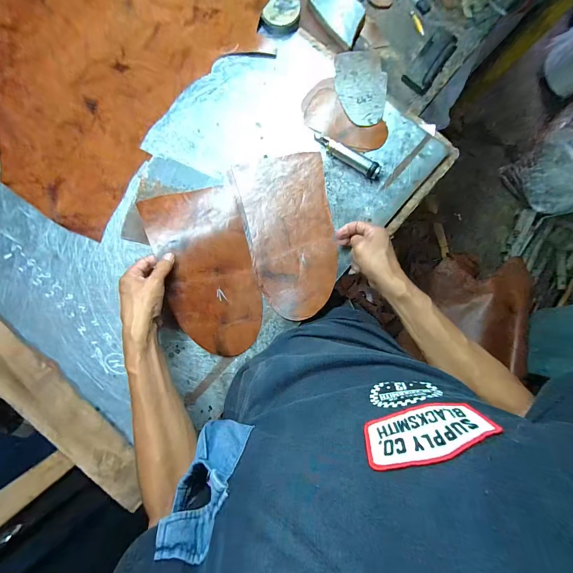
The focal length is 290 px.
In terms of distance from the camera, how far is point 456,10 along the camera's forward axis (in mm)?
644

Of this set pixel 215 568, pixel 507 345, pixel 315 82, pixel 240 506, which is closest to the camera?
pixel 215 568

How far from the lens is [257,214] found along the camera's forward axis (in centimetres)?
52.5

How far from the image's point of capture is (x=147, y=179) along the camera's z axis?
51.9cm

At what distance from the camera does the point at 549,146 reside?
51.14 inches

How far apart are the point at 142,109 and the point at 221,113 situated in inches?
5.72

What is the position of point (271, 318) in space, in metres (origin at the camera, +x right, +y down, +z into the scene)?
(-0.026, 0.057, 0.509)

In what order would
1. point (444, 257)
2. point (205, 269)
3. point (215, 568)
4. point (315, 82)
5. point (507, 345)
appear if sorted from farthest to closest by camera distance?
point (444, 257) → point (507, 345) → point (315, 82) → point (205, 269) → point (215, 568)

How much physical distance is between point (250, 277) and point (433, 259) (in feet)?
3.984

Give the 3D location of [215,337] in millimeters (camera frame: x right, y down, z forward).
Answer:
(-119, 86, 481)

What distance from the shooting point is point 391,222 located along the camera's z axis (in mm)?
540

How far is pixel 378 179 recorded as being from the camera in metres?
0.535

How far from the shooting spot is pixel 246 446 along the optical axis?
0.270 m

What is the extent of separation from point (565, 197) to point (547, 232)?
0.780 ft

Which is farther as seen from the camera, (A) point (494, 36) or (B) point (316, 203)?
(A) point (494, 36)

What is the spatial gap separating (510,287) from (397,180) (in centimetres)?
102.7

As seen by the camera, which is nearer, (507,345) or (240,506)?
(240,506)

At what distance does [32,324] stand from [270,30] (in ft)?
2.285

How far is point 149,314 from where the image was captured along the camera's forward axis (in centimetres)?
39.2

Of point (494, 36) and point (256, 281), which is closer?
point (256, 281)

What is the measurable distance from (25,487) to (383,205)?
2.302 ft

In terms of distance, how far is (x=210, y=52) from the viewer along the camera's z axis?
55.8 centimetres

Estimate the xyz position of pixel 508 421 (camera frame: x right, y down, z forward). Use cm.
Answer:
(13.9, 8.5, 18.0)
